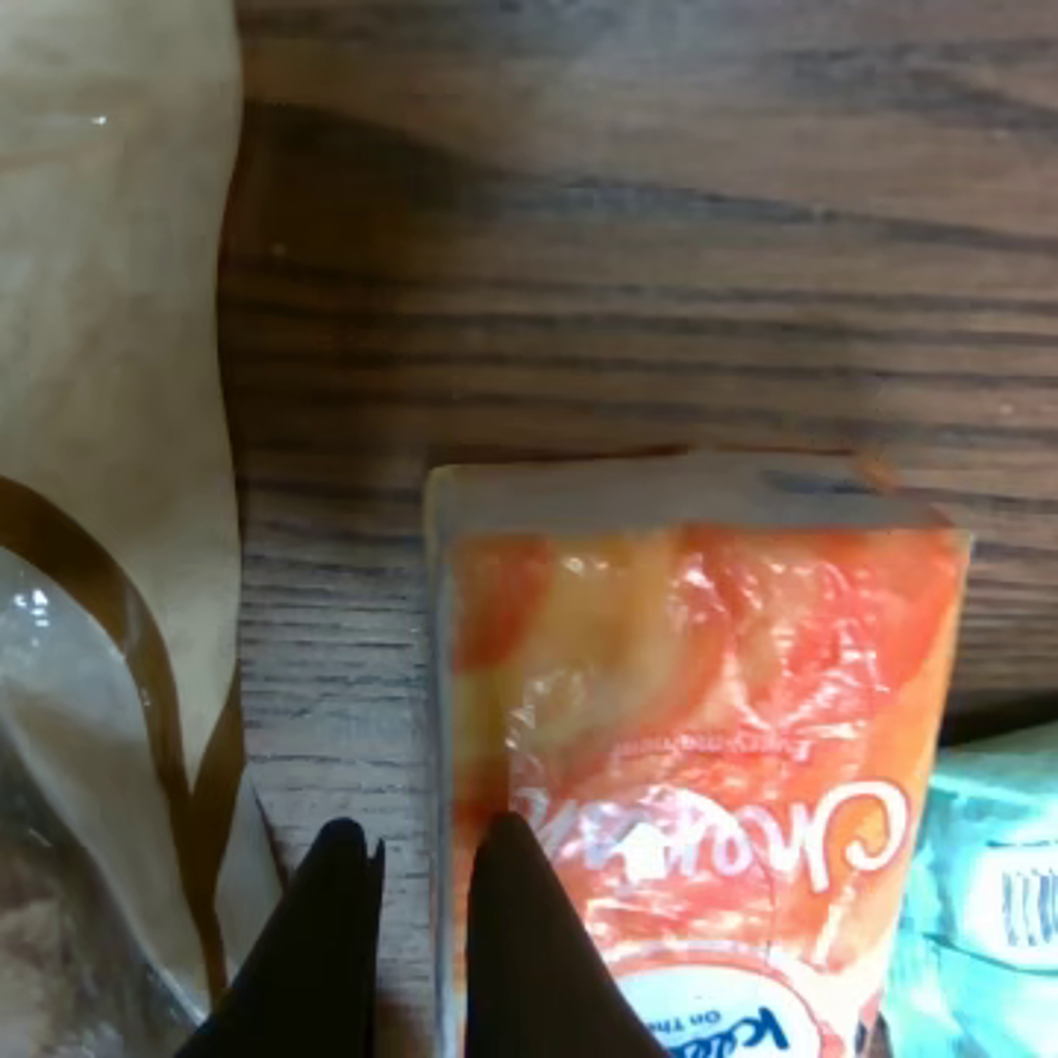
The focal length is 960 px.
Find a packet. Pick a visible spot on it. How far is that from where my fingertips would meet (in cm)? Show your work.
Where the fingertips would meet: pixel (400, 869), depth ≈ 9.5 cm
Packet: pixel (703, 601), depth ≈ 9.3 cm
Forward = object depth − fingertip depth = 9.3 − 9.5 = -0.2 cm
Right of the fingertips ≈ 3.0 cm
Down from the fingertips ≈ -2.7 cm
Straight-line distance = √(forward² + right² + down²) = √((-0.2)² + 3.0² + (-2.7)²) = 4.0 cm
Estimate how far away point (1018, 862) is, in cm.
11.5
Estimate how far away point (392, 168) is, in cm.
10.1
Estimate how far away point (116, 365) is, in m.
0.095
